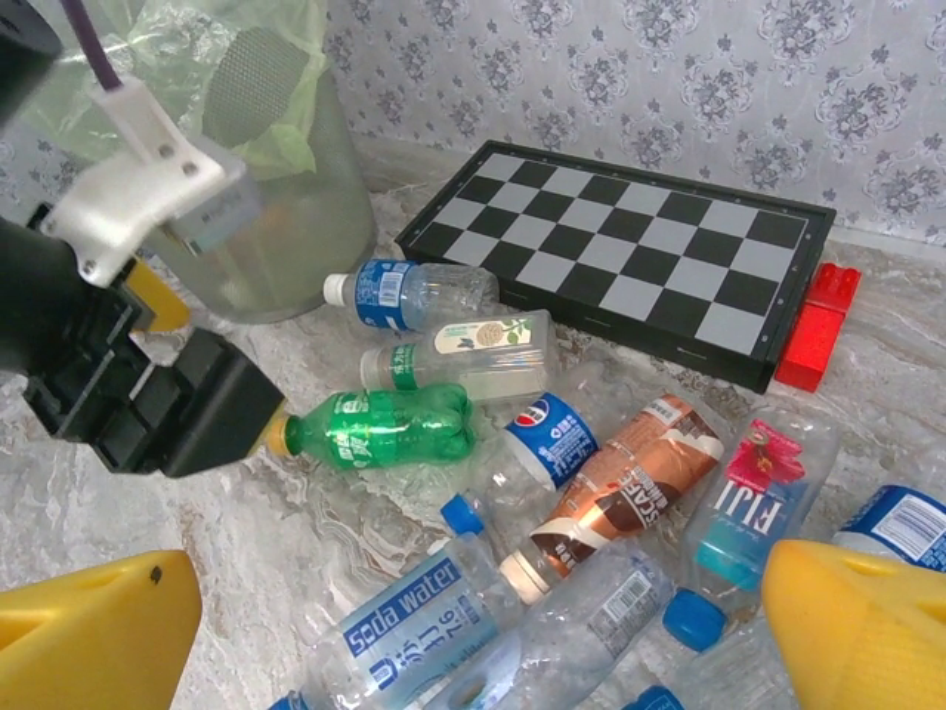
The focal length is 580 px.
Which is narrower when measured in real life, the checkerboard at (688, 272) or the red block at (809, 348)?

the red block

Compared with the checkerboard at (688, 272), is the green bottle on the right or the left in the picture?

left

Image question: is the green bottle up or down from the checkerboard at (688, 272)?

down

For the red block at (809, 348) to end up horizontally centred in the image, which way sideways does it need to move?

left

